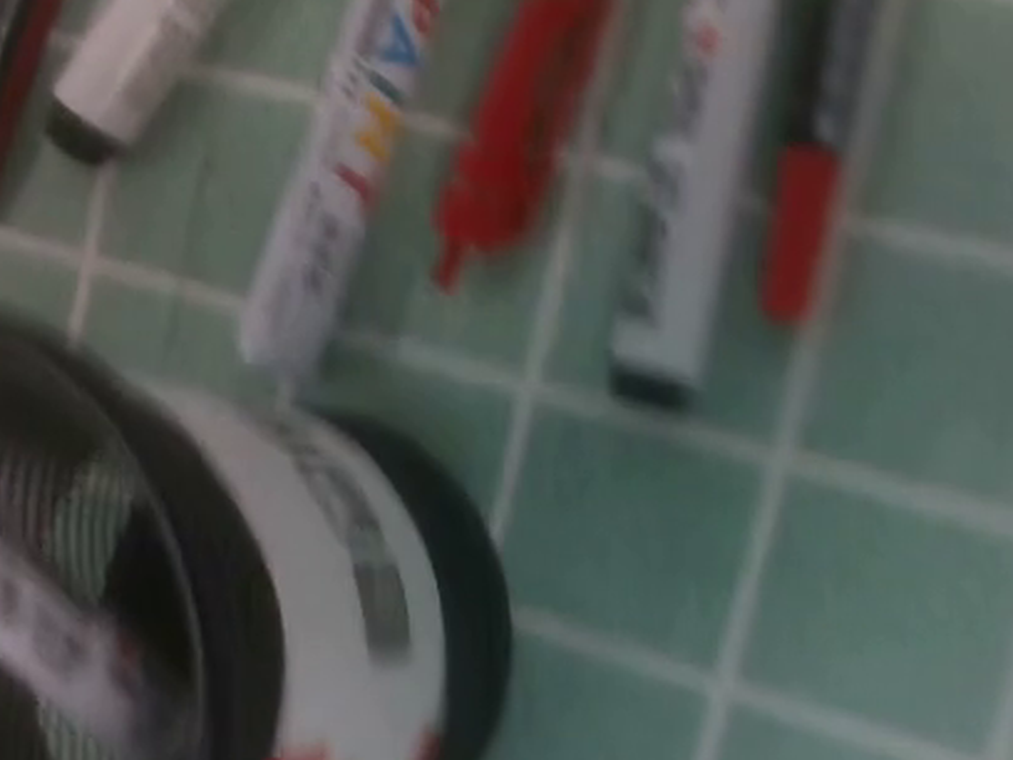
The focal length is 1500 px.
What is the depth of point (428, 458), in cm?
28.2
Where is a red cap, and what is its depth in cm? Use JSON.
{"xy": [808, 170], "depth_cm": 25.8}
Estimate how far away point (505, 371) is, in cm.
28.1
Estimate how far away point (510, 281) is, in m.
0.280
